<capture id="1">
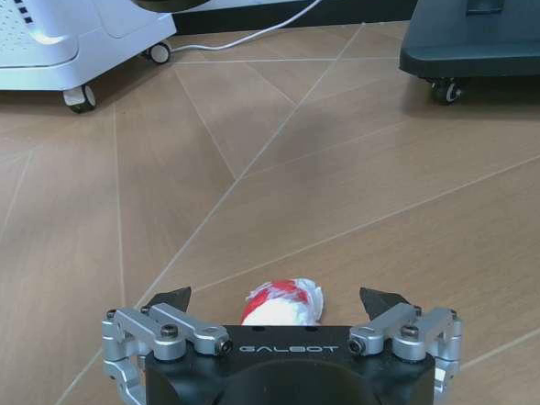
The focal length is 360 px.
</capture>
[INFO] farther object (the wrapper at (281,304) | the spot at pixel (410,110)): spot at pixel (410,110)
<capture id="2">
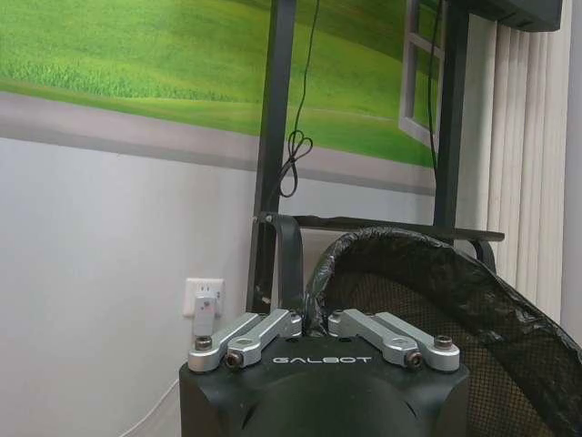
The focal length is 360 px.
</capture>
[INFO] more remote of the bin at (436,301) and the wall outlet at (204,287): wall outlet
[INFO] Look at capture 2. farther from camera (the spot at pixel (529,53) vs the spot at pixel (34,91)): spot at pixel (529,53)
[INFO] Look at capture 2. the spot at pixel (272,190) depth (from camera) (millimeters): 720
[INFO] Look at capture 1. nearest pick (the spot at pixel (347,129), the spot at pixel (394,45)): spot at pixel (347,129)
